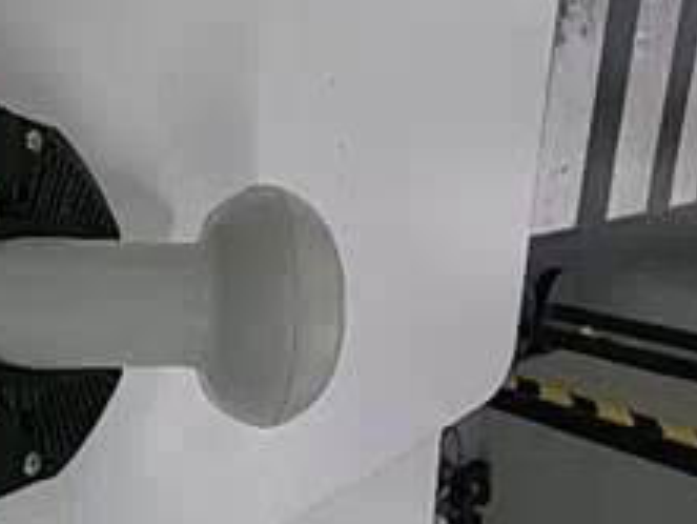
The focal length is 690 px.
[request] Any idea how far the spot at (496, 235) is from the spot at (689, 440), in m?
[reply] Looks like 1.766m.
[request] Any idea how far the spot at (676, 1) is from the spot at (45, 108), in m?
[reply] Looks like 3.380m.
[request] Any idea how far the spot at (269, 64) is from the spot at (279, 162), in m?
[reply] Looks like 0.039m.
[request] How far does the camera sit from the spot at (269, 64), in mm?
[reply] I'd estimate 270mm.
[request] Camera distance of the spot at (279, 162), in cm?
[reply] The depth is 28.4cm.
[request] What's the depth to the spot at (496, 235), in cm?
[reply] I'd say 45.2cm.
